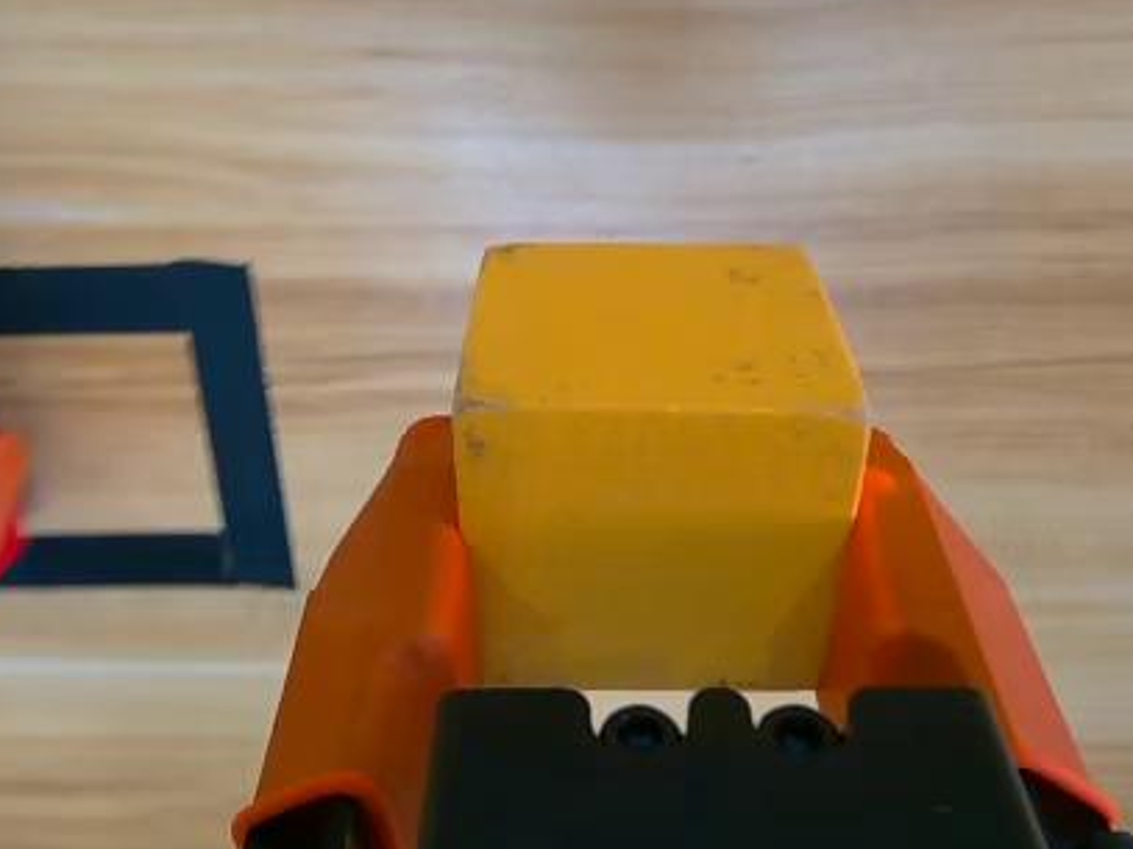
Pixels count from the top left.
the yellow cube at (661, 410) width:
43 mm
